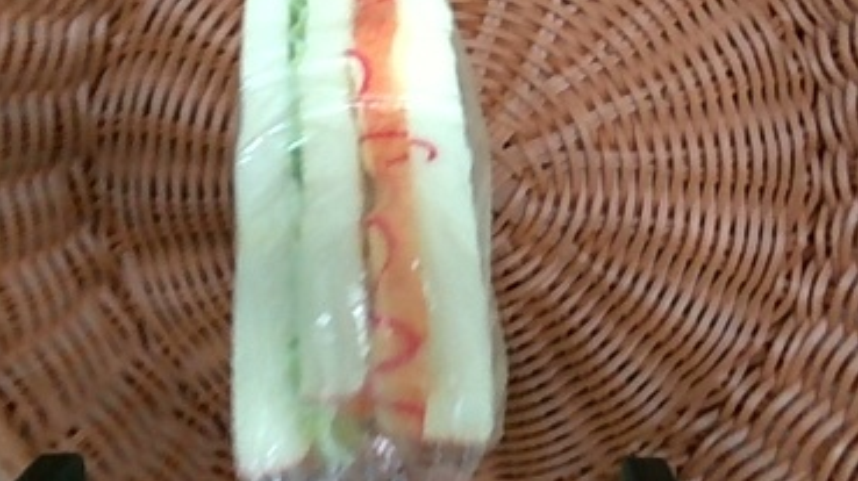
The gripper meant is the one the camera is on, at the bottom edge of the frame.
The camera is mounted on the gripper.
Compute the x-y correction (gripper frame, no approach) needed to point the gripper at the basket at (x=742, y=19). You'd move 10.4 cm to the right and 8.2 cm up.
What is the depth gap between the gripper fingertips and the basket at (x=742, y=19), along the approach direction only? That'd be 11.0 cm.
